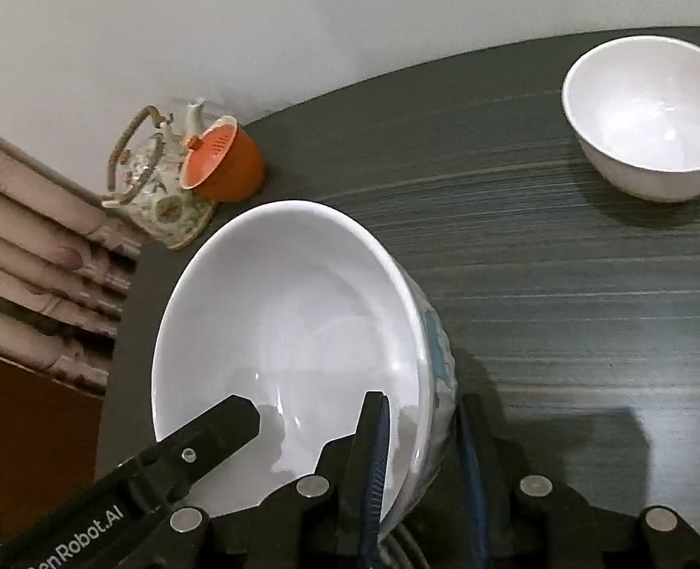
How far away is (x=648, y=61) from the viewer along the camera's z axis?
187 millimetres

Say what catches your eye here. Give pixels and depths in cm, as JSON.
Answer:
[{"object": "small white bowl", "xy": [657, 115], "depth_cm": 20.4}]

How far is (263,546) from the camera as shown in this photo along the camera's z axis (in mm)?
63

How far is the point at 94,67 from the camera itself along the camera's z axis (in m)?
0.425

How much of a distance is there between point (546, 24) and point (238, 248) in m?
0.323

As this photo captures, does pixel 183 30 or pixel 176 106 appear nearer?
pixel 183 30

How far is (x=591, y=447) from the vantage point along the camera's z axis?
18.4cm

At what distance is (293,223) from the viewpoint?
13.6cm

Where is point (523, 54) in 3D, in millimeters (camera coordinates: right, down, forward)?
(141, -202, 301)

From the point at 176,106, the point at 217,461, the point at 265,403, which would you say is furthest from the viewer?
the point at 176,106

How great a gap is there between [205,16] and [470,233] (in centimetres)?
34.4

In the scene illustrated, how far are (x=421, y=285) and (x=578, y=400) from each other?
126mm

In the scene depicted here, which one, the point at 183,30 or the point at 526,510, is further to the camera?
the point at 183,30

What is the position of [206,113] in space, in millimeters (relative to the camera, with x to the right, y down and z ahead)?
(-192, -218, 491)

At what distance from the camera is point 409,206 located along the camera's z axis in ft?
1.008

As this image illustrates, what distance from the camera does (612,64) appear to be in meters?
0.200

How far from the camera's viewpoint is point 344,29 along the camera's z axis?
1.140 ft

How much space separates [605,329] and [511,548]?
182 mm
